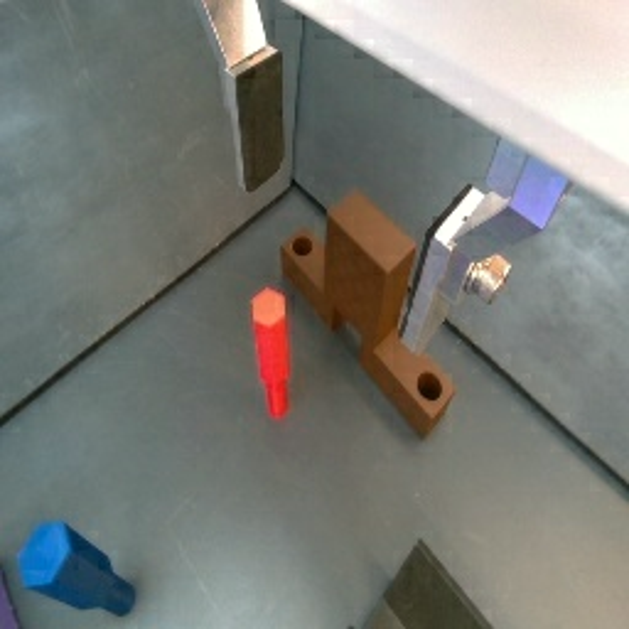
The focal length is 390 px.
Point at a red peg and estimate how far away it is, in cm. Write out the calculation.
Pixel: (271, 357)
Endpoints: (257, 355), (289, 352)
Apparent size = sqrt((289 - 257)^2 + (355 - 352)^2) = 32 px
Real size ≈ 2.1 cm
Distance from the camera = focal length * real size / apparent size = 390 * 2.1 / 32 = 25.6 cm
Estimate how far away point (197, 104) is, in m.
0.378
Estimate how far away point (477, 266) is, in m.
0.111
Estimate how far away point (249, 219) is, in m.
0.417
